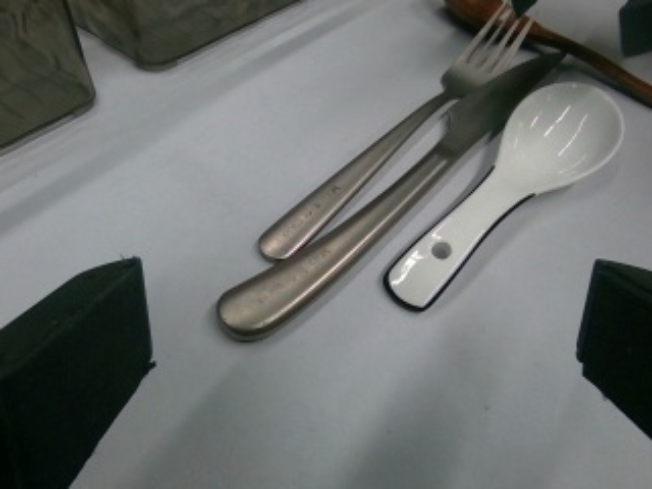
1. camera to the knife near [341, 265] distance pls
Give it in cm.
Approximately 14.5 cm.
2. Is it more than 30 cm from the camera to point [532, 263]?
nope
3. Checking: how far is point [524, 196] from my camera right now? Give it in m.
It's about 0.161 m away.
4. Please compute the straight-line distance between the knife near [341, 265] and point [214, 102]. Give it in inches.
Around 3.8 in, point to point.
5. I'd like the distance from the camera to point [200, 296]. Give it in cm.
Looks like 13.5 cm.
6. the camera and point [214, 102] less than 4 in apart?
nope
